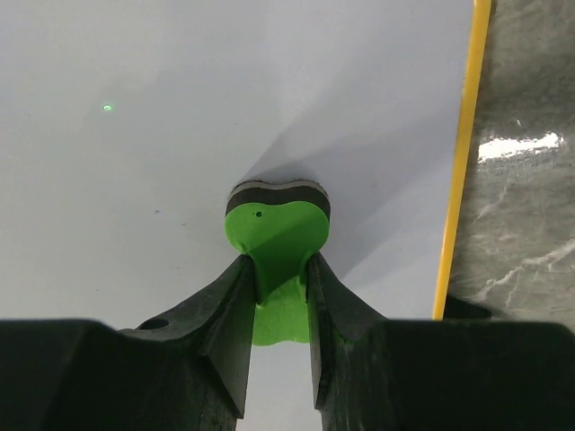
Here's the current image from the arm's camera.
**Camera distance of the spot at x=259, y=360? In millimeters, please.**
roughly 207 millimeters

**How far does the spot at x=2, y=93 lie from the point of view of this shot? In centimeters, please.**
roughly 12.2 centimeters

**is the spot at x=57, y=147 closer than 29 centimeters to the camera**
yes

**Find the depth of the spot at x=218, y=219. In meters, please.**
roughly 0.146 meters

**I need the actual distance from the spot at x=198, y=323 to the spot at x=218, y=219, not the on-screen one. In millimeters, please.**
roughly 76 millimeters

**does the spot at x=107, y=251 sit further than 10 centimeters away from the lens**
yes

